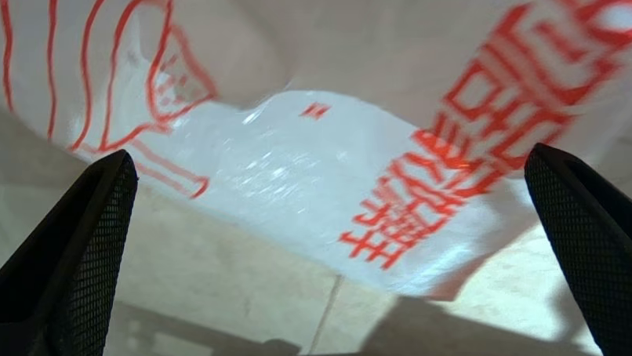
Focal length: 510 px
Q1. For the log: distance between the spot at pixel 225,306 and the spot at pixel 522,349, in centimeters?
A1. Approx. 25.5 cm.

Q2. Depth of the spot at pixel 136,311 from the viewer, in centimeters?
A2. Approx. 51.7 cm.

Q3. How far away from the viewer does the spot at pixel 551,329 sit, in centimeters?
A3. Approx. 38.9 cm.

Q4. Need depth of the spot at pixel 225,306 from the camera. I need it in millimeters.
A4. Approx. 470 mm.

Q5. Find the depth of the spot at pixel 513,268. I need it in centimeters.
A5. Approx. 35.9 cm.

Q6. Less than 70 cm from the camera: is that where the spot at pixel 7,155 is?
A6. Yes.

